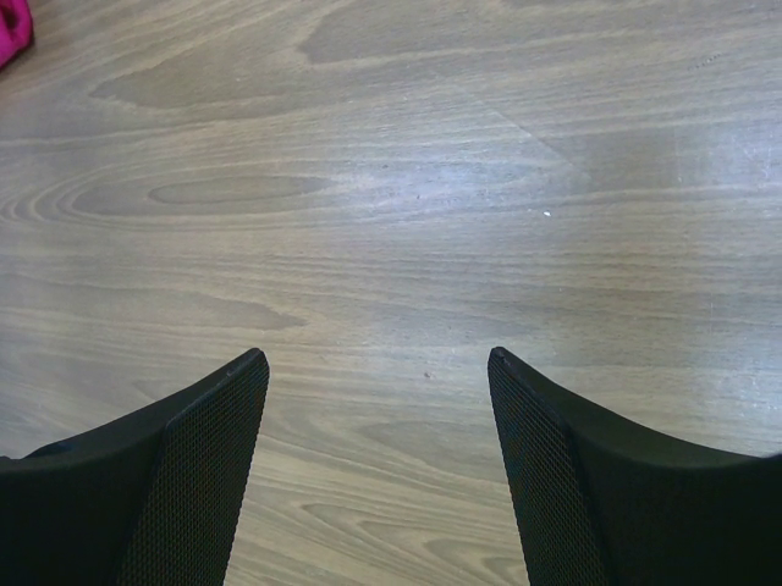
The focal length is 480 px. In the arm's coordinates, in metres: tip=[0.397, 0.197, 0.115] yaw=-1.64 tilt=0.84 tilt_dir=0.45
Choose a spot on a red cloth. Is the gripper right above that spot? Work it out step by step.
Red cloth: pixel (22, 37)
Where the gripper would land: (478, 304)
Error right in the picture ≈ -0.350 m
Error up in the picture ≈ 0.178 m
Picture right, in the arm's axes = (cos(yaw), sin(yaw)) = (cos(-1.64), sin(-1.64)) = (-0.069, -0.998)
Picture up, in the arm's axes = (-sin(yaw), cos(yaw)) = (0.998, -0.069)
Move = error right × picture right + error up × picture up = -0.350 × (-0.069, -0.998) + 0.178 × (0.998, -0.069) = (0.202, 0.337) m
Goal = tip + move = (0.397, 0.197) + (0.202, 0.337) = (0.599, 0.534) m
Length of the move = √(0.202² + 0.337²) = 0.393 m
Lined up (within 0.02 m)? 0.393 ≥ 0.02, so no
